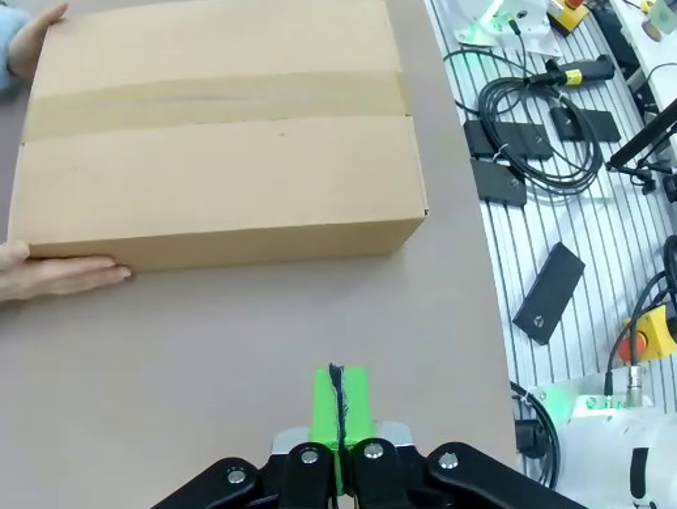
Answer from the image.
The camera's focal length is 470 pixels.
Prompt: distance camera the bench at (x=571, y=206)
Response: 707 mm

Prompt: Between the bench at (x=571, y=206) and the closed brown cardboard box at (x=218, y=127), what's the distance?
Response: 583 mm

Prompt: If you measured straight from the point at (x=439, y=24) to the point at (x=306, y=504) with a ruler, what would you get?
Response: 869 mm

